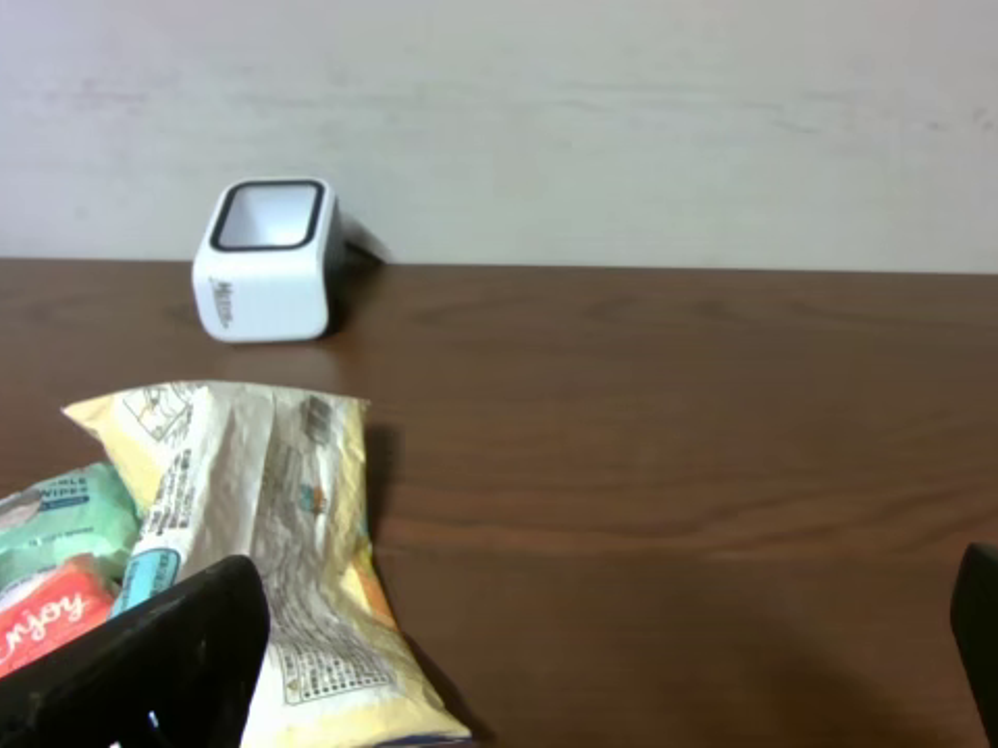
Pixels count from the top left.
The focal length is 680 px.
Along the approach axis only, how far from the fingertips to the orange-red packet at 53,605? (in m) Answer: Around 0.107 metres
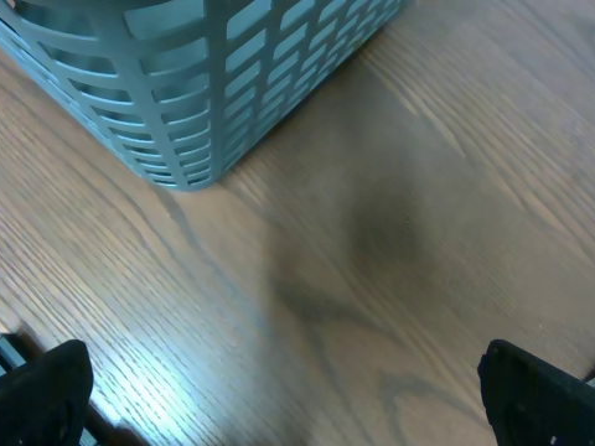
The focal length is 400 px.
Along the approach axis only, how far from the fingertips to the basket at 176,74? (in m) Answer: Around 0.096 metres
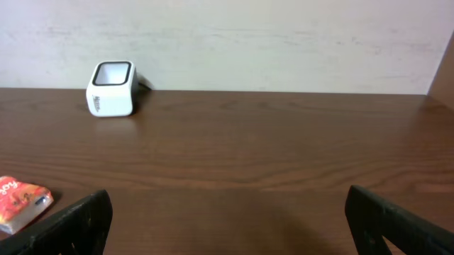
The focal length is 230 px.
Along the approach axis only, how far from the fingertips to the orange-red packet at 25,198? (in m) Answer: Around 0.126 metres
